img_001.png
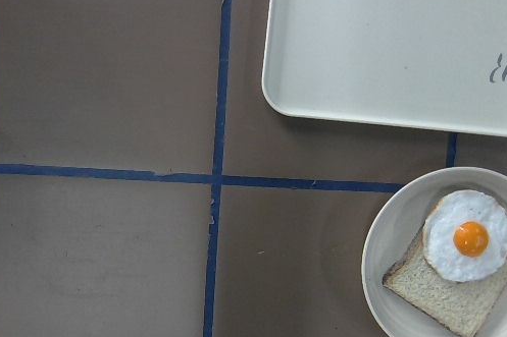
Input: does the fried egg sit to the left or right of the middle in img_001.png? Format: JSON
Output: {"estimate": "right"}
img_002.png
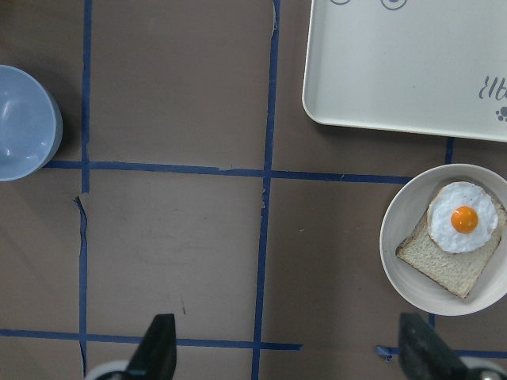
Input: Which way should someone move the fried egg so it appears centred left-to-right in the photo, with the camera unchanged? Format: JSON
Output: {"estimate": "left"}
